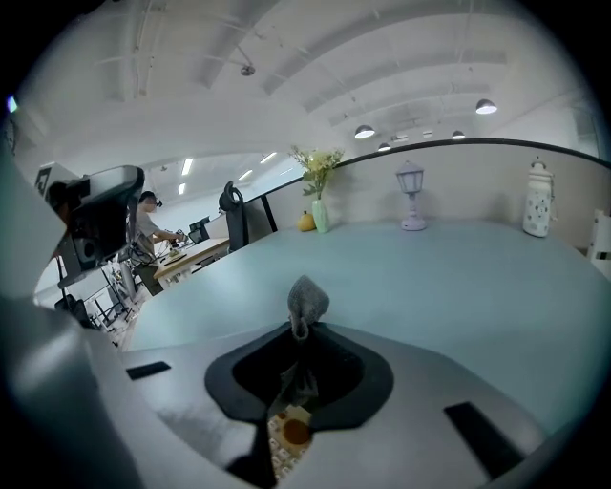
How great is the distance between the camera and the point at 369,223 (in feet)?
1.676

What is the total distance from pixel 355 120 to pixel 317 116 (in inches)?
73.36

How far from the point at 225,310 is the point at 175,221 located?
623.3cm

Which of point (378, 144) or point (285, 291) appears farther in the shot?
point (378, 144)

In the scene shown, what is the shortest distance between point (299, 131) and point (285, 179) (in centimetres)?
227.2

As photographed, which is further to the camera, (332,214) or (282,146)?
(282,146)

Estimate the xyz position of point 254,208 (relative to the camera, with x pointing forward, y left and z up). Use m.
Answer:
(0.975, 0.364, 0.286)

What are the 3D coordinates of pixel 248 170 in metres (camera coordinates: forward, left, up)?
(5.196, 2.302, 3.177)

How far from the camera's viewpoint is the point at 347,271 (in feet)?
0.900

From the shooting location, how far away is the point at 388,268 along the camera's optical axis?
243 mm

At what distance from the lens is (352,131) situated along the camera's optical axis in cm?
475.0

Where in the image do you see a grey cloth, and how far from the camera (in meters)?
[307, 299], 0.102 meters

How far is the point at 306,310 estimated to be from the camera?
0.328 ft

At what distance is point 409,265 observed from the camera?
0.749 feet

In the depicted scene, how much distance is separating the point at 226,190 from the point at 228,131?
2.415 metres

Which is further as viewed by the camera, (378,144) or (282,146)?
(378,144)

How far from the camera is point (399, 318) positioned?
0.479 feet

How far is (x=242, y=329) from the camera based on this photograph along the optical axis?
0.200 metres
